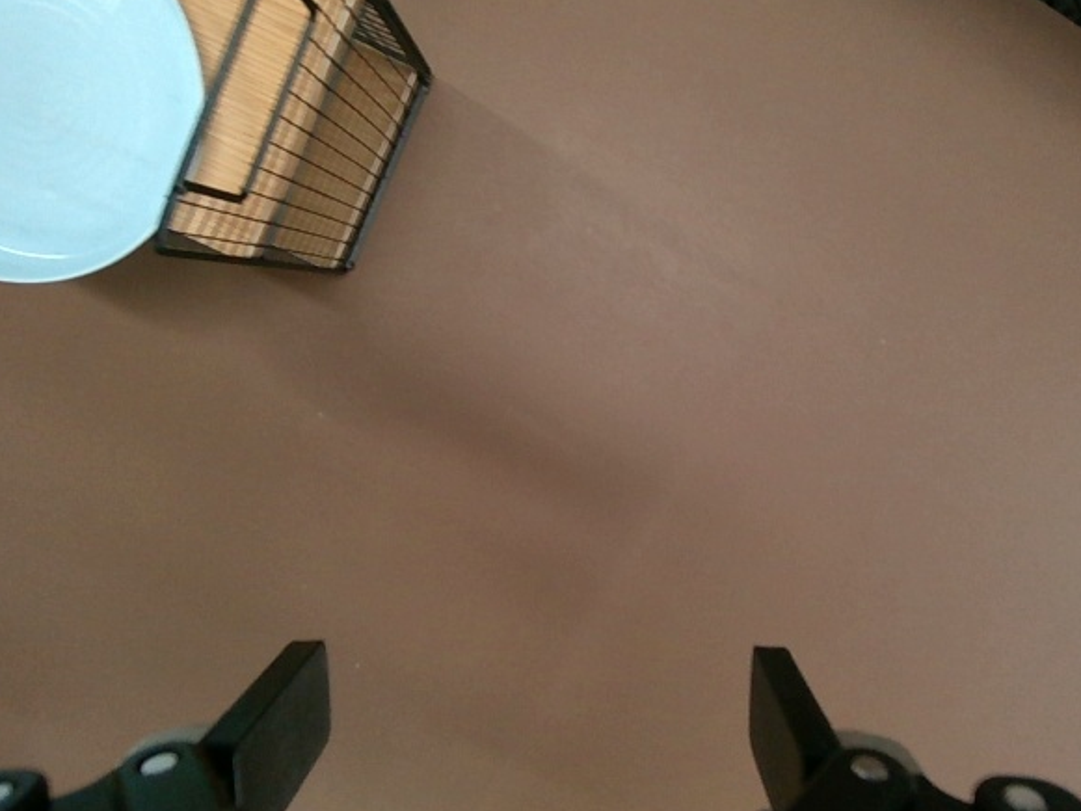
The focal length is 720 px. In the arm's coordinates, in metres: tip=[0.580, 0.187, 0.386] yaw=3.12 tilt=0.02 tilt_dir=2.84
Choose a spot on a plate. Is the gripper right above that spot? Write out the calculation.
Plate: at (99, 92)
Where the gripper would land: (566, 419)
Gap right in the picture ≈ -0.227 m
Gap up in the picture ≈ 0.191 m
Picture right, in the arm's axes = (cos(yaw), sin(yaw)) = (cos(3.12), sin(3.12)) = (-1.000, 0.022)
Picture up, in the arm's axes = (-sin(yaw), cos(yaw)) = (-0.022, -1.000)
Move = gap right * picture right + gap up * picture up = -0.227 * (-1.000, 0.022) + 0.191 * (-0.022, -1.000) = (0.223, -0.196) m
New position = tip + move = (0.580, 0.187) + (0.223, -0.196) = (0.803, -0.009) m
Length of the move = sqrt(0.223^2 + (-0.196)^2) = 0.297 m
Lined up (within 0.02 m)? 0.297 >= 0.02, so no
